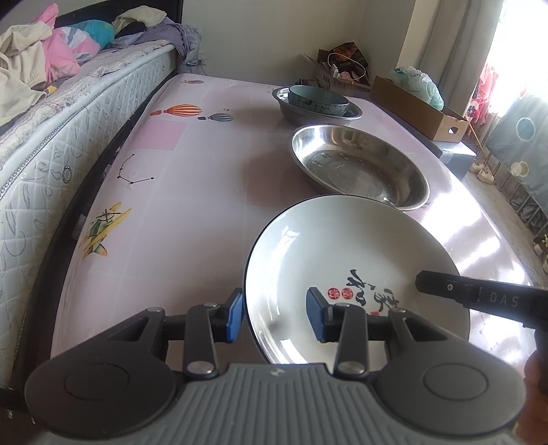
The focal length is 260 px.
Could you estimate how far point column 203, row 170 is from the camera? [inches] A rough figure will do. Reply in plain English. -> Around 12 in.
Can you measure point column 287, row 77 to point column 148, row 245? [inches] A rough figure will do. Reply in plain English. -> Somewhere around 75 in.
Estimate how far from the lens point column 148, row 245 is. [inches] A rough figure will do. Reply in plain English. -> It's 8 in away.
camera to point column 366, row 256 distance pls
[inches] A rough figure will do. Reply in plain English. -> 8 in from the camera.
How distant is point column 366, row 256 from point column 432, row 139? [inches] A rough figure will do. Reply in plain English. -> approx 33 in
